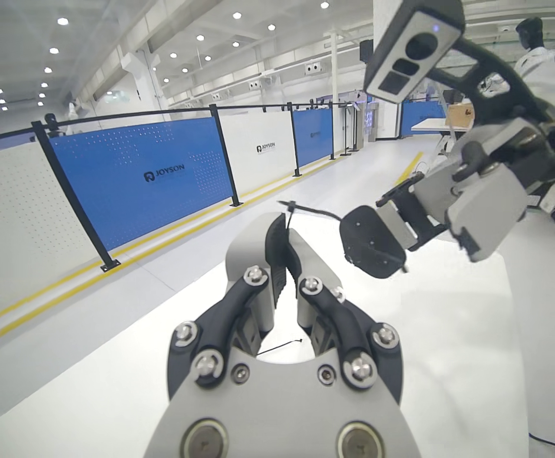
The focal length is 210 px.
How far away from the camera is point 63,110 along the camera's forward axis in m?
4.807

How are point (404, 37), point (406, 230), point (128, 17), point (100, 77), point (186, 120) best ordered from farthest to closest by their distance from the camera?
point (100, 77) → point (128, 17) → point (186, 120) → point (406, 230) → point (404, 37)

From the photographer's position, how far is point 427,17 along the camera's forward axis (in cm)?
10.0

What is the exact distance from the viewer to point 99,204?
5.536 feet

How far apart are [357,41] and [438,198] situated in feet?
21.152

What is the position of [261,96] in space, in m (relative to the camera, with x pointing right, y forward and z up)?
(-0.551, 5.477, 3.565)

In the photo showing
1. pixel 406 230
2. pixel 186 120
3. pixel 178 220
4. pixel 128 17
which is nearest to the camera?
pixel 406 230

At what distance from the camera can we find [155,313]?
43.1cm

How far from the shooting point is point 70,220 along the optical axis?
157.7cm

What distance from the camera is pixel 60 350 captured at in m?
1.126

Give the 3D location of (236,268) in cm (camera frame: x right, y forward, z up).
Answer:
(-1.9, 8.5, -1.6)

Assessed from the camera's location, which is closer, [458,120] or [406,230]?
[406,230]

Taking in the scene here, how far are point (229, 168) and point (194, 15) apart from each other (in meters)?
3.588

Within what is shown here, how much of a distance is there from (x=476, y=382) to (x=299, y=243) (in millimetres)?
342

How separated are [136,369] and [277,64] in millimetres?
6611

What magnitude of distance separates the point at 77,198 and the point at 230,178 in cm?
150.9

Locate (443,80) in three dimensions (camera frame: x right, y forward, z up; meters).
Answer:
(0.121, 0.145, 0.112)

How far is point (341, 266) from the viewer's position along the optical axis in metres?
0.491

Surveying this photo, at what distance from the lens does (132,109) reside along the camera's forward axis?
477.1 centimetres

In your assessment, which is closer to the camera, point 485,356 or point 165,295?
point 485,356

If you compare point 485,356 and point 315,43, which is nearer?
point 485,356

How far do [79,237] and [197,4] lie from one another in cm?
458.4

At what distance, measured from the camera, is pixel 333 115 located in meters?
4.072
